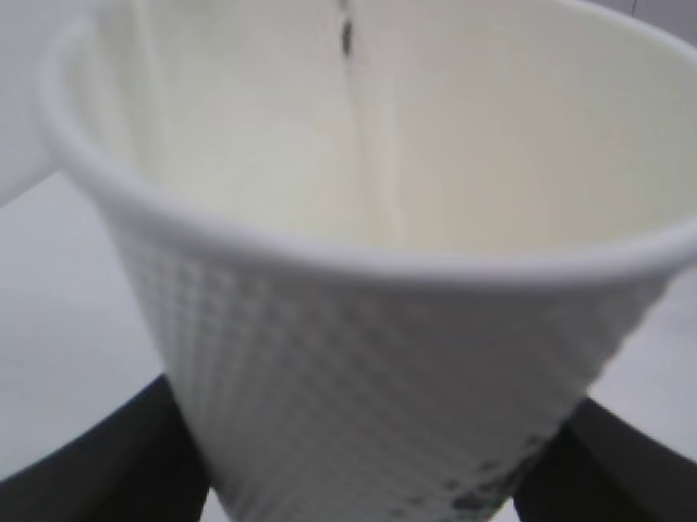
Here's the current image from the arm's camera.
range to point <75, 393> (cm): 30
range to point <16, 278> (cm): 38
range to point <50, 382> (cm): 30
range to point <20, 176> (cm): 48
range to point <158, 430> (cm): 8
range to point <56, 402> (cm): 29
